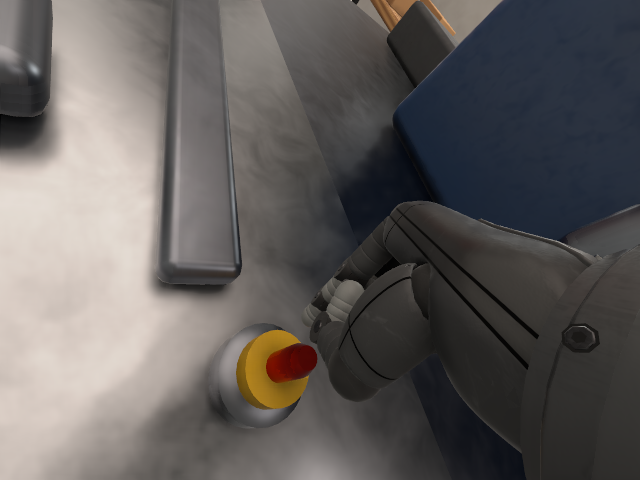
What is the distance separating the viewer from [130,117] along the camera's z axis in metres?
0.251

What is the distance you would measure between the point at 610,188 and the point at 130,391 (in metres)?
0.674

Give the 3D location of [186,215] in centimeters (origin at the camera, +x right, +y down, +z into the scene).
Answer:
(-10.0, -1.8, 20.6)

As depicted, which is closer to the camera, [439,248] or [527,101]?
[439,248]

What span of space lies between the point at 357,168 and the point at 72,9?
433 millimetres

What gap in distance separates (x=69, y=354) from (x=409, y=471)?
285 millimetres

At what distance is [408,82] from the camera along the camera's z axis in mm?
1207

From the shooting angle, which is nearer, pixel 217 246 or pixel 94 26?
pixel 217 246

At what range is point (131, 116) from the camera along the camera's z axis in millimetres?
252

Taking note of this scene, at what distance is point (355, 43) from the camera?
3.237ft

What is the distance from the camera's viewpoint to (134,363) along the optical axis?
171 millimetres

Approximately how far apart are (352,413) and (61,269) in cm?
24.5

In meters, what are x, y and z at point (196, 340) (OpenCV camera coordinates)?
(-0.089, 0.072, 0.198)

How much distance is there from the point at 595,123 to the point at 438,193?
0.281 metres

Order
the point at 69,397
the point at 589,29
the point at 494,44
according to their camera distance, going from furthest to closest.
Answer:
the point at 494,44
the point at 589,29
the point at 69,397

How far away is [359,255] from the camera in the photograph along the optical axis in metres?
0.126

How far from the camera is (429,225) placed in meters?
0.086

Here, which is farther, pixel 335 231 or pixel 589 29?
pixel 589 29

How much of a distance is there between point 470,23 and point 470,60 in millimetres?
4484

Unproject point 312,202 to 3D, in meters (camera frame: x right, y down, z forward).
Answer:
(-0.010, -0.048, 0.351)

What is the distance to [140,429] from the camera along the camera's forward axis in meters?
0.159

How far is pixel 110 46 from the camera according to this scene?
276 mm

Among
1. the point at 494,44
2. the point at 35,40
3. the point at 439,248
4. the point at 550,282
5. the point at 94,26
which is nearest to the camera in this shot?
the point at 550,282
